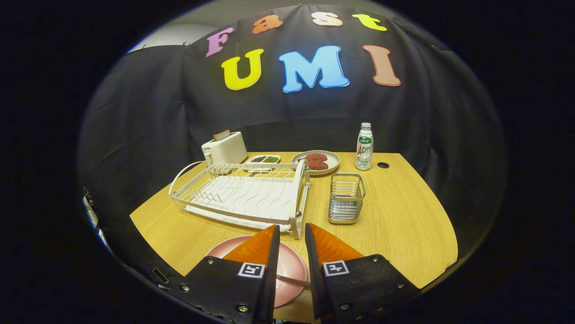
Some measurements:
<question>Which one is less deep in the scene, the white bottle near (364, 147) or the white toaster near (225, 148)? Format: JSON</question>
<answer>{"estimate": "white bottle"}</answer>
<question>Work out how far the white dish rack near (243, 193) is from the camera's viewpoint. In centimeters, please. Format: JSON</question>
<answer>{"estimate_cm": 45.8}</answer>
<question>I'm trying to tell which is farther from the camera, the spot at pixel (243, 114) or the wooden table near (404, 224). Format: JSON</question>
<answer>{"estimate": "spot at pixel (243, 114)"}</answer>
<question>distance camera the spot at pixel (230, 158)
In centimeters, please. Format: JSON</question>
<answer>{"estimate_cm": 63.9}</answer>
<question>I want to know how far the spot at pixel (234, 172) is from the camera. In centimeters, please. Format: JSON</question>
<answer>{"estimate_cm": 63.8}</answer>
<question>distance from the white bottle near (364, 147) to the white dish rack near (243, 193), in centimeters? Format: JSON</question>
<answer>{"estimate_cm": 45.7}</answer>
